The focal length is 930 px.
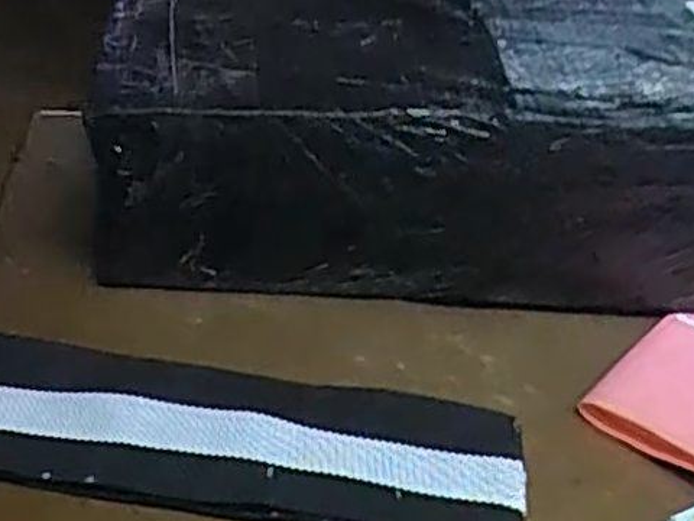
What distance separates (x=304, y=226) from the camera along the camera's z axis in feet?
1.547

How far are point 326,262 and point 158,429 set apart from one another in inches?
5.21

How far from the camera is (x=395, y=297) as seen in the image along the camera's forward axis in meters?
0.515

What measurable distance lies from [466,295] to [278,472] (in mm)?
165

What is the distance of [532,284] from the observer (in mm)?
512

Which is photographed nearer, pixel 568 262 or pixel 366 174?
pixel 366 174

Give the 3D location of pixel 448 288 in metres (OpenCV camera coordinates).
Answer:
(0.055, 0.015, 0.512)

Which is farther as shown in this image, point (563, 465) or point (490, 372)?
point (490, 372)

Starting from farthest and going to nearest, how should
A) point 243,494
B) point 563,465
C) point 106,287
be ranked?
point 106,287 > point 563,465 > point 243,494

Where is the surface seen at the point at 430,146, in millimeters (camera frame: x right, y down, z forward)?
(39, -54, 444)

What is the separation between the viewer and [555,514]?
417 mm

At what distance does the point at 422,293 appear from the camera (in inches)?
20.19

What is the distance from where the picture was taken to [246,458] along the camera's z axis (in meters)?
0.406

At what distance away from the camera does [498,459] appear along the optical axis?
0.425 m

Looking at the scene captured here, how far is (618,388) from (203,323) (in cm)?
22.3

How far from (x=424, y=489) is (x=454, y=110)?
17.4cm

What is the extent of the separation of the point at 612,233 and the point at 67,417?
0.287 m

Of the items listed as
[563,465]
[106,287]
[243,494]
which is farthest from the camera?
[106,287]

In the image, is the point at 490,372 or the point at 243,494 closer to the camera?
the point at 243,494

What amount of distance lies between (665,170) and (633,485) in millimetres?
152

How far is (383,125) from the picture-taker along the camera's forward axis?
17.14 inches

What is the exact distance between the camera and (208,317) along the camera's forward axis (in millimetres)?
521

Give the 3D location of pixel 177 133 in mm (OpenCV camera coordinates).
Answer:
(-81, -60, 432)
